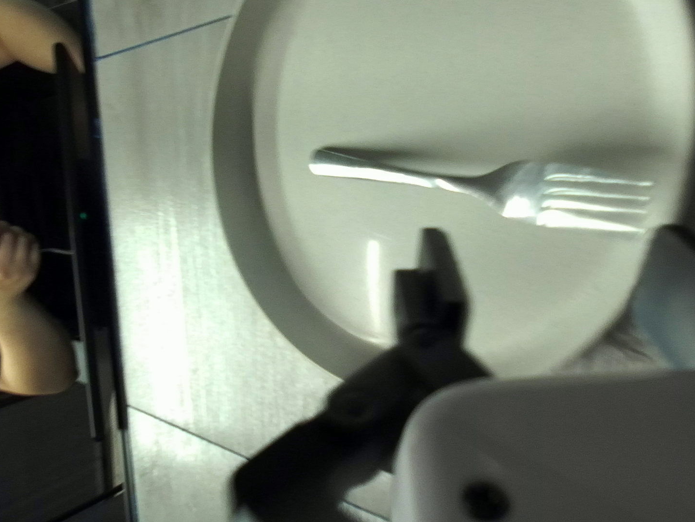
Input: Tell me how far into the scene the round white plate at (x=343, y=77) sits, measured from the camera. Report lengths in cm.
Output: Around 26.9 cm.
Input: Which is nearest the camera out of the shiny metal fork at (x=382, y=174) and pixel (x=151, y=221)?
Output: The closer one is the shiny metal fork at (x=382, y=174).
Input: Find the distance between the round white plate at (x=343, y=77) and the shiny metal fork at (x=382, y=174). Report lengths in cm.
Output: About 5.5 cm, straight-line.
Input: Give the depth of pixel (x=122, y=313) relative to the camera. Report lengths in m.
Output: About 0.451 m from the camera.
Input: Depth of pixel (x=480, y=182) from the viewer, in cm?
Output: That's 22.2 cm.
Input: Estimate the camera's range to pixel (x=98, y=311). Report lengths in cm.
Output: That's 46.7 cm.
